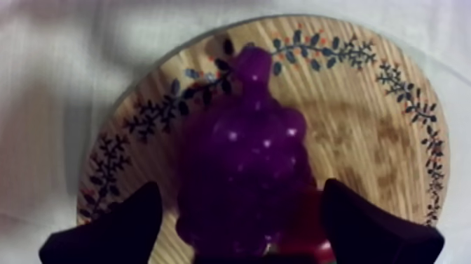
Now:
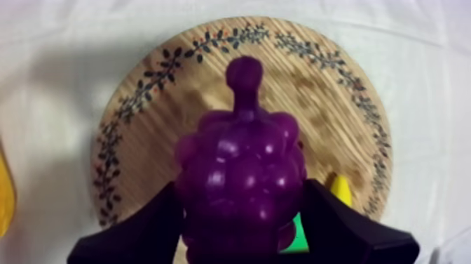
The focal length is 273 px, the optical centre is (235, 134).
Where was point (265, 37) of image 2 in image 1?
[369, 62]
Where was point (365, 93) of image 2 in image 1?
[440, 160]
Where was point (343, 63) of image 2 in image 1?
[435, 120]
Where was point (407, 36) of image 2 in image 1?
out of view
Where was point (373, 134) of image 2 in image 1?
[428, 205]
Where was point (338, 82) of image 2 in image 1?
[422, 142]
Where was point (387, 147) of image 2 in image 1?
[434, 219]
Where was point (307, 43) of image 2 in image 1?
[410, 85]
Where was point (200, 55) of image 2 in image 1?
[278, 64]
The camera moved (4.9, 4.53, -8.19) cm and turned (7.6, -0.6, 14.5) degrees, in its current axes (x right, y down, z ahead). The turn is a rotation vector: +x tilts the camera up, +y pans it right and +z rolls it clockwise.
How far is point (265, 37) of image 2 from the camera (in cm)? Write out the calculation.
Match in image 1: (369, 62)
Lens distortion: too large to triangulate
Depth by eye ≈ 24.4 cm
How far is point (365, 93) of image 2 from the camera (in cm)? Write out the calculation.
Match in image 1: (440, 160)
Lens distortion: too large to triangulate
Depth by eye ≈ 27.4 cm
